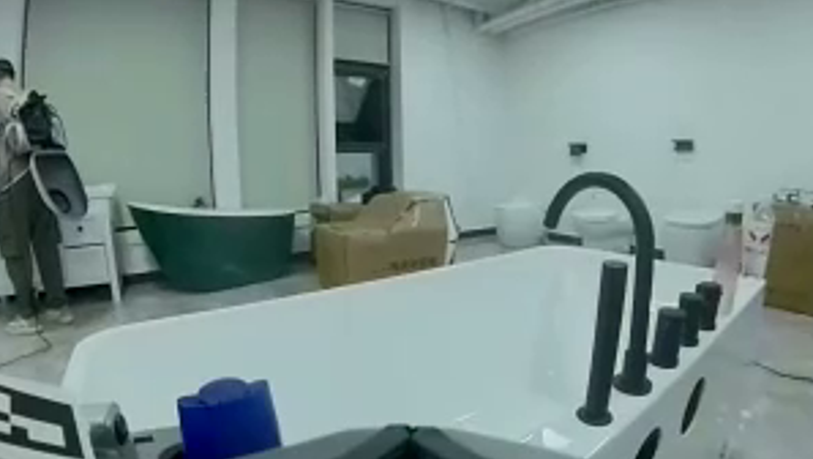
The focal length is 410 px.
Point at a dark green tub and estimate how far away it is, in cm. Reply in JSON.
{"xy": [214, 239], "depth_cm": 279.9}
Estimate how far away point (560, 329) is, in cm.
138.4
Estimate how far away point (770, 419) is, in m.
1.156
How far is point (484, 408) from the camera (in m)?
1.251
